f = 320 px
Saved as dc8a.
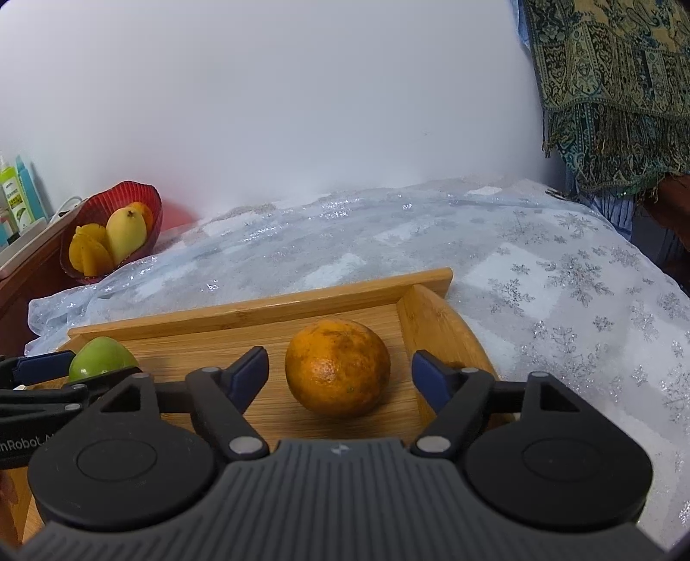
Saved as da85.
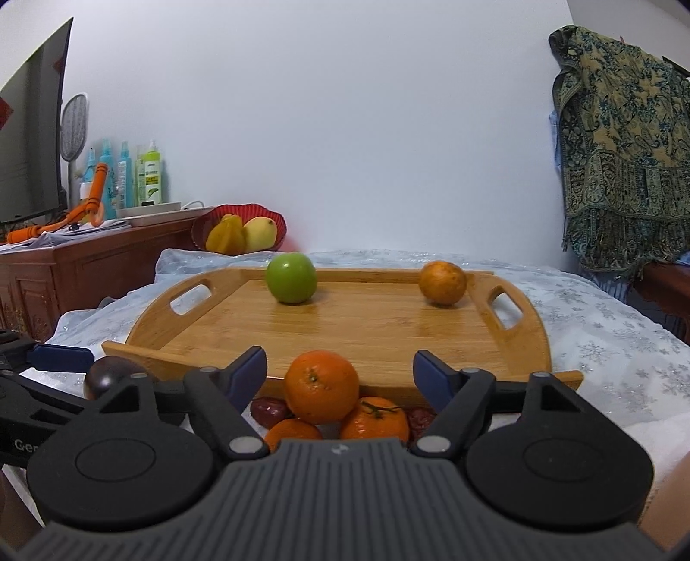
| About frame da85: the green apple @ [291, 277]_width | 6 cm |
